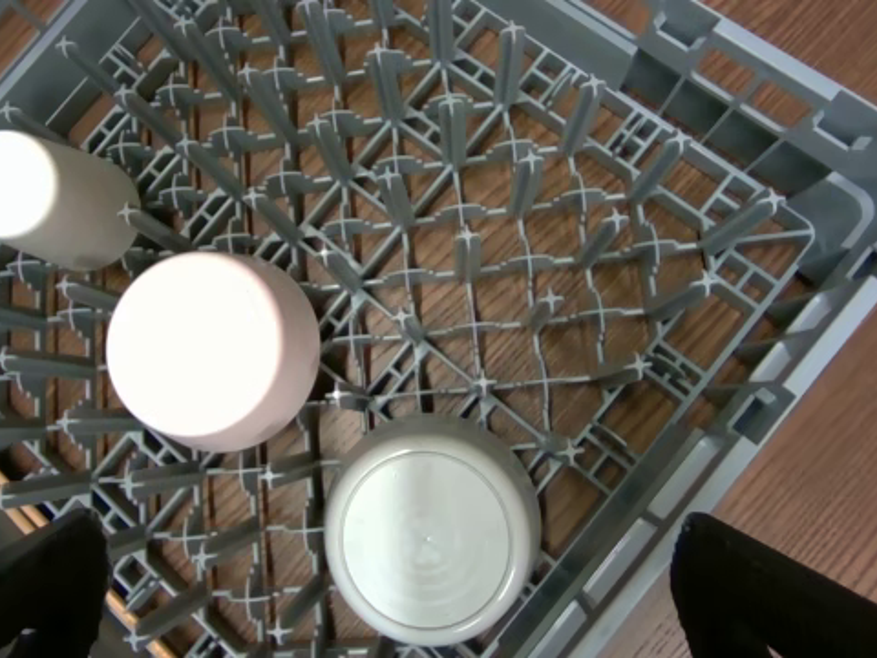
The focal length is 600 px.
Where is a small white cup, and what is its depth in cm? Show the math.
Location: (41, 194)
Edge pixels: (25, 251), (65, 145)
Apparent size = √((65 - 25)² + (251 - 145)²) = 113 px
Physical size ≈ 6.2 cm
Depth = focal length · physical size / apparent size = 600 · 6.2 / 113 = 32.9 cm
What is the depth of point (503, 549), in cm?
27.2
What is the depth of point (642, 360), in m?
0.35
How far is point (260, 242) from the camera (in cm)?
39.8
